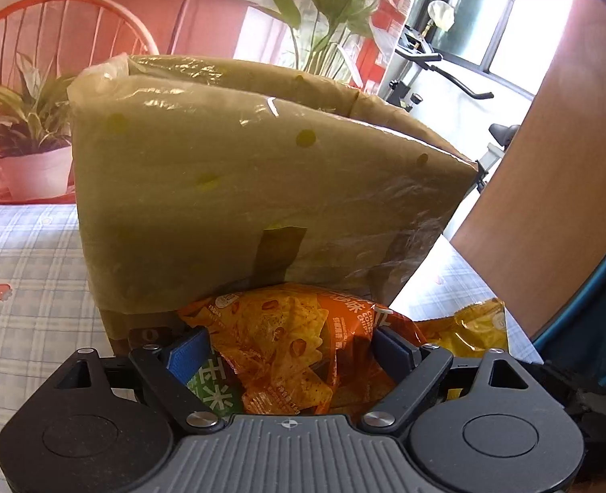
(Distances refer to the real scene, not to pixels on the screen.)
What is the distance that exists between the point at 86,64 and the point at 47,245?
260mm

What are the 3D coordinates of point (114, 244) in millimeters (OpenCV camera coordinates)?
(-100, -2, 136)

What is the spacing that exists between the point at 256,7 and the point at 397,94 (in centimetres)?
102.1

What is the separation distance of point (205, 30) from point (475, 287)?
640 mm

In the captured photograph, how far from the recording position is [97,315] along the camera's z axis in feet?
0.76

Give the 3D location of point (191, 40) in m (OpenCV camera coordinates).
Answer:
(-0.167, -0.321, 0.358)

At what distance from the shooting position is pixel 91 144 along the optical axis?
9.9 centimetres

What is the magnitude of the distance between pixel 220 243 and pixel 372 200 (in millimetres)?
98

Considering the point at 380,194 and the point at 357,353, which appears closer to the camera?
the point at 357,353

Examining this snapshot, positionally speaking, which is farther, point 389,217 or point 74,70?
point 74,70

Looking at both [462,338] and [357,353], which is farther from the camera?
[462,338]

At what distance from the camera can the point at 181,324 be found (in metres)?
0.20

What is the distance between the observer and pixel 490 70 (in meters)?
1.12

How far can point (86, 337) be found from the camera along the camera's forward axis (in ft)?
0.70

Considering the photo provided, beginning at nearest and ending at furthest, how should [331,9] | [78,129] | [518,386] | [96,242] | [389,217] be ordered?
[518,386] → [78,129] → [96,242] → [389,217] → [331,9]

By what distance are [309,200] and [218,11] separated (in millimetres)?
406

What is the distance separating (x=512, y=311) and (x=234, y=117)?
614mm

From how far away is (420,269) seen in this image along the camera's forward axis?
47.3cm

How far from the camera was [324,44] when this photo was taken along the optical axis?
485 mm

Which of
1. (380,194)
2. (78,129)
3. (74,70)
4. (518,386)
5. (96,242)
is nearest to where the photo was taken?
(518,386)

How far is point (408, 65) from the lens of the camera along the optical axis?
3.644 feet

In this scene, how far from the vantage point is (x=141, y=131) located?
10.5cm

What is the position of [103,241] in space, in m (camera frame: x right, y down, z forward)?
(-0.105, -0.004, 0.132)
